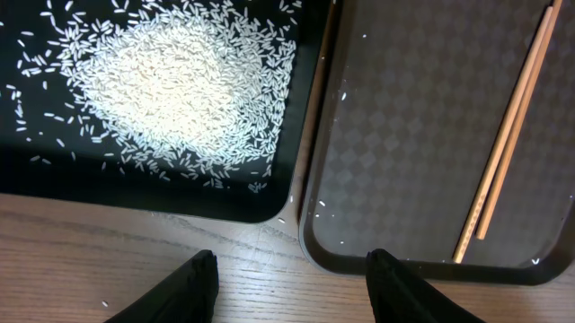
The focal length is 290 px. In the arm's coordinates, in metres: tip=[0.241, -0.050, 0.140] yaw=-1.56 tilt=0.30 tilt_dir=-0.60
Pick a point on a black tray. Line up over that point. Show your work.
Black tray: at (70, 180)
Where the gripper would land: (257, 165)
Offset right in the picture: about -0.136 m
Offset up in the picture: about -0.006 m
Picture right, in the arm's axes = (cos(yaw), sin(yaw)) = (cos(-1.56), sin(-1.56)) = (0.011, -1.000)
Picture up, in the arm's axes = (-sin(yaw), cos(yaw)) = (1.000, 0.011)
Move = offset right * picture right + offset up * picture up = -0.136 * (0.011, -1.000) + (-0.006) * (1.000, 0.011) = (-0.007, 0.136) m
New position = tip + move = (0.241, -0.050) + (-0.007, 0.136) = (0.234, 0.086) m
Distance to move = sqrt((-0.007)^2 + 0.136^2) = 0.136 m
Lined up to begin with (within 0.02 m)? 0.136 >= 0.02, so no
